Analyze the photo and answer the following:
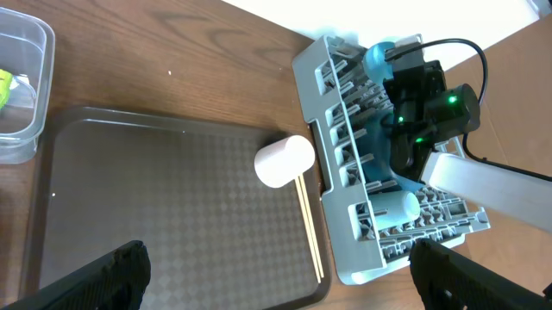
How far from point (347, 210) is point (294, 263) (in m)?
0.131

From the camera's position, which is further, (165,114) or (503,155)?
(503,155)

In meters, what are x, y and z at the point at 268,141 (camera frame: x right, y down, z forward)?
(-0.018, -0.025, 0.514)

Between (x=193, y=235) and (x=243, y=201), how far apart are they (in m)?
0.094

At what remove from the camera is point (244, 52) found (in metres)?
0.560

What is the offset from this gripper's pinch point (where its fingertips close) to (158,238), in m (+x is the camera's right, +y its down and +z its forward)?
(-0.153, 0.072, 0.262)

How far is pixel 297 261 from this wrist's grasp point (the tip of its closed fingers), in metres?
0.398

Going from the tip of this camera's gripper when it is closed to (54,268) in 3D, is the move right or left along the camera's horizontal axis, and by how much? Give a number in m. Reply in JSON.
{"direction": "left", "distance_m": 0.233}

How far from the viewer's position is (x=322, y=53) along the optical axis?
22.37 inches

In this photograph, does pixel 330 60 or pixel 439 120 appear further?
pixel 330 60

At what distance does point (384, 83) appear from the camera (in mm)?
526

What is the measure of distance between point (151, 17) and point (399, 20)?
57.5 centimetres

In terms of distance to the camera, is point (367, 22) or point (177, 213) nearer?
point (177, 213)

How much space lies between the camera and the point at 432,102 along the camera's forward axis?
0.428 m

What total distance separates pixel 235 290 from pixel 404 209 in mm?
330

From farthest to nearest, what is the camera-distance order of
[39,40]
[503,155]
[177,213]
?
1. [503,155]
2. [177,213]
3. [39,40]

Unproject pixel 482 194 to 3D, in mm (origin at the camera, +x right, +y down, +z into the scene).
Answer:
(264, 50, 359)

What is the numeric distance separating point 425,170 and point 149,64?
453mm

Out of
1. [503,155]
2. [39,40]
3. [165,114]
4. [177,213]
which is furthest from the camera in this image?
[503,155]

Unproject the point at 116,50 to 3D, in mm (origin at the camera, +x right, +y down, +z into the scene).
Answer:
(-238, -155, 408)

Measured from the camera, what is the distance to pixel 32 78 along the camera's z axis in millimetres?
326

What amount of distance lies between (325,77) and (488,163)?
314mm

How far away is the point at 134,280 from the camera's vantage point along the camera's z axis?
0.086m

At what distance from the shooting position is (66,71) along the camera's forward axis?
14.20 inches

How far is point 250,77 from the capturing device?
0.548 meters

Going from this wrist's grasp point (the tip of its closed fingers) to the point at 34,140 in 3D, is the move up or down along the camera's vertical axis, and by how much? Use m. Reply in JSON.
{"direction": "up", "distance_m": 0.049}

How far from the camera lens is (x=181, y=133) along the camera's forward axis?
42.3 centimetres
